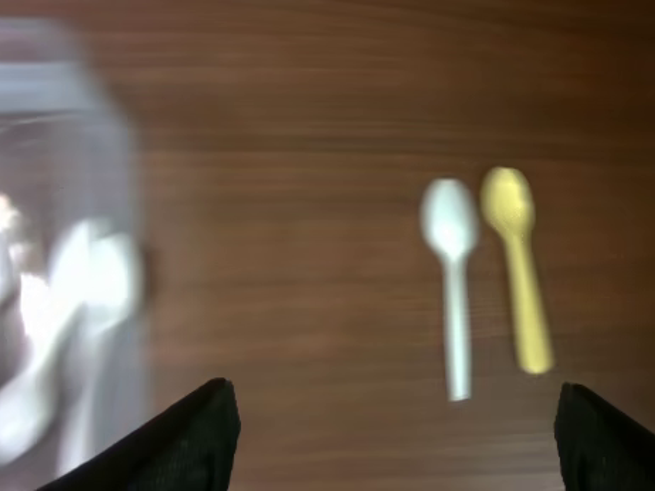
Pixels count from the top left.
Quick check: is the end effector to the left of the white spoon seen at 448,213?
(a) No (b) Yes
b
How should the gripper move laterally to line up with the yellow spoon seen at 505,195: to the right or to the left?
(a) right (b) left
a
If the camera-carrying gripper advances 20 inches, do the fingertips travel past the point even with the white spoon seen at 448,213?
(a) Yes (b) No
a
